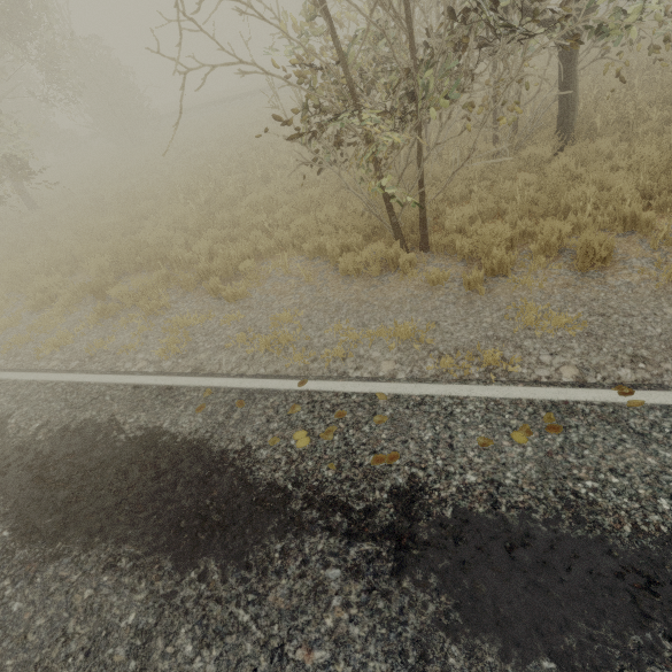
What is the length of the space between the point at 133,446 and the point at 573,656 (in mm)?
4477

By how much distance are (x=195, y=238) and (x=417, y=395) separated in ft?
25.1

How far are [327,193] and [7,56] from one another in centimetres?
2509

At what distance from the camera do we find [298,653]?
2543 mm

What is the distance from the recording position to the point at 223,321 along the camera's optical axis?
6.27 m

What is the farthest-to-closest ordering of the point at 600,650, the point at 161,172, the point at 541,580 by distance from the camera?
the point at 161,172 > the point at 541,580 > the point at 600,650

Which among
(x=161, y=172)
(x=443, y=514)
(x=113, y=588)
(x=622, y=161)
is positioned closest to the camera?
(x=443, y=514)

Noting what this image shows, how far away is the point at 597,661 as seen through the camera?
7.02 feet

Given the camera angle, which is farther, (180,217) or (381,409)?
(180,217)

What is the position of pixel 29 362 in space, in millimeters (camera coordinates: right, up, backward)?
(-5601, -476, -6932)

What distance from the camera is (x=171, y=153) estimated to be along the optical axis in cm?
1867

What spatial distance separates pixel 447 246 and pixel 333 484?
470 cm

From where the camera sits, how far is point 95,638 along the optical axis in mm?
2948

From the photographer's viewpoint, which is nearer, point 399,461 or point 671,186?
point 399,461

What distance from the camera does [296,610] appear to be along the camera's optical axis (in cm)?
273

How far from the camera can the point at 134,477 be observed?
4.07 m

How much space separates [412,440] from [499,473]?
2.66ft

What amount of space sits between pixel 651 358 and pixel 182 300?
7.35 m

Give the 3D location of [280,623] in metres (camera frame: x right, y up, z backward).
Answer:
(-0.39, -2.08, -2.70)

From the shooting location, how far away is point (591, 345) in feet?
13.5

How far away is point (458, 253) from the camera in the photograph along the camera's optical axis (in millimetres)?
5965

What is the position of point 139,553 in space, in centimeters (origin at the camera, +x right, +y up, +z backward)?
(-176, -195, -339)

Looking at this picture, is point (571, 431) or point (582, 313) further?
point (582, 313)
